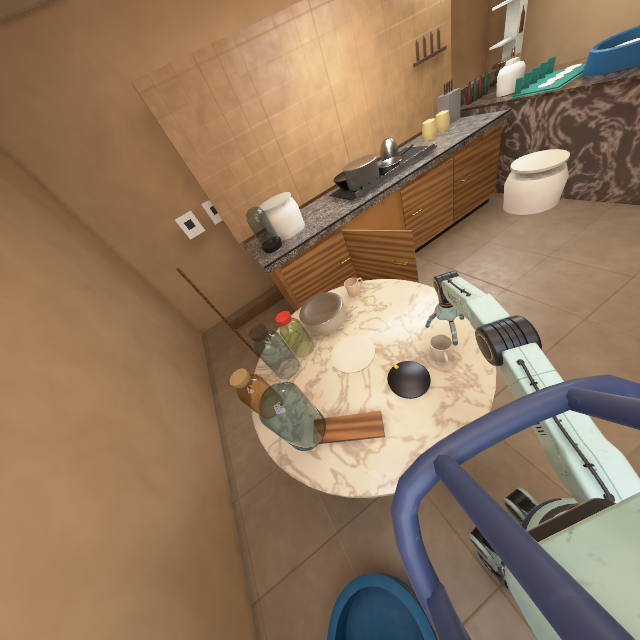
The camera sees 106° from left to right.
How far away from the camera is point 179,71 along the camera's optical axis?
6.018 ft

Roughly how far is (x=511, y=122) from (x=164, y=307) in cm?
443.4

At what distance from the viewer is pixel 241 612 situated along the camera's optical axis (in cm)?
126.4

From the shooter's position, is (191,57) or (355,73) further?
(355,73)

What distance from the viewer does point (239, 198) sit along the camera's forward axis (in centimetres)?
242.5

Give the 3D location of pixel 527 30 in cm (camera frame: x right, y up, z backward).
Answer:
(258.8, 361.0, -300.5)

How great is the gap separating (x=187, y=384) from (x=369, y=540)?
1864 mm

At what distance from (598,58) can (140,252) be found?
15.250 feet

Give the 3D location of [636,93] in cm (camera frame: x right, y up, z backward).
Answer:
(246.9, 176.7, -188.0)

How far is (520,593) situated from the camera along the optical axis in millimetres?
114

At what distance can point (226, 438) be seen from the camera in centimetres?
213.5

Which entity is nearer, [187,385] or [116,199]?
[187,385]

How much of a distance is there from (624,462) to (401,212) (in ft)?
8.18

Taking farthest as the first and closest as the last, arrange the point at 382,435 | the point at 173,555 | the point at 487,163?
the point at 487,163 → the point at 173,555 → the point at 382,435

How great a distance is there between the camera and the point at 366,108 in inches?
101.15

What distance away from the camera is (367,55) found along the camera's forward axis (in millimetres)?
2344

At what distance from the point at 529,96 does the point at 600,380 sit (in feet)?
11.97

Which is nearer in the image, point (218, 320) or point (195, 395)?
point (195, 395)

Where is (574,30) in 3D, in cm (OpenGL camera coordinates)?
(287.5, 327.0, -272.2)

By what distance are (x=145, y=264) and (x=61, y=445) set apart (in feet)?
7.60

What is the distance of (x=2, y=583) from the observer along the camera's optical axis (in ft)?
2.19

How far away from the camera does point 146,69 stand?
2099 mm

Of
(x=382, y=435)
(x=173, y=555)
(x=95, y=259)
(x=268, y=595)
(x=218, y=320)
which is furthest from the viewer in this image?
(x=218, y=320)
